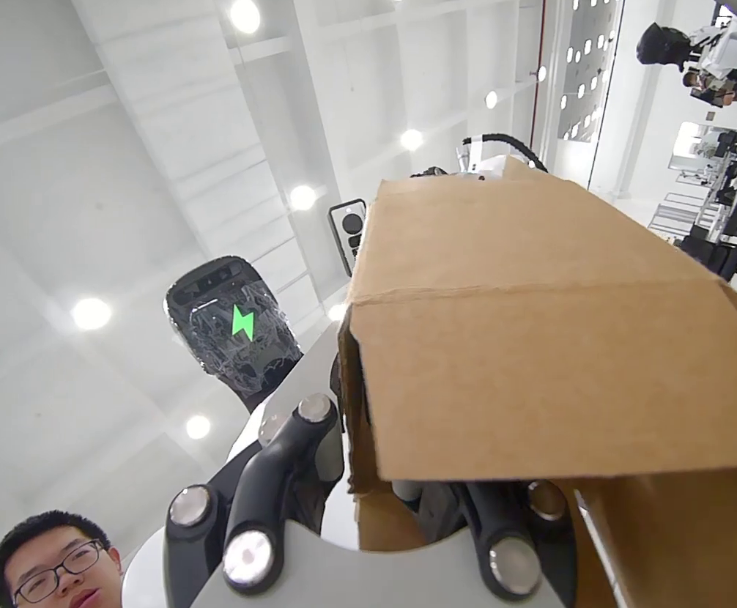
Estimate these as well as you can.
Q: I want to know how far the spot at pixel (119, 29) is from the camera.
A) 1.58 metres
B) 0.97 metres
C) 2.58 metres
D) 0.59 metres
A: C)
Q: How far into the scene is the spot at pixel (324, 268), counting from the camera?
A) 50.45 metres
B) 4.80 metres
C) 10.51 metres
D) 23.03 metres
A: B)
Q: Say whether the spot at pixel (380, 43) is located less than 8 metres from the camera that shot this.
A) Yes
B) No
A: A)
